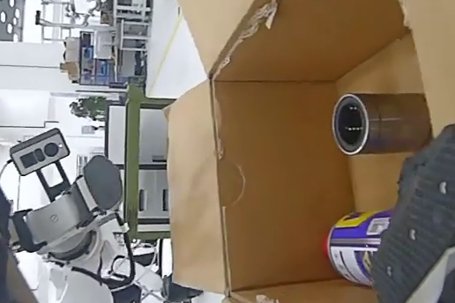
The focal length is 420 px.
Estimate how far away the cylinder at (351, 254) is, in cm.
37.6
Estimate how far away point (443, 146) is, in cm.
8.9
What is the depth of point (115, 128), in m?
2.093
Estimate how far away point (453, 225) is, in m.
0.077
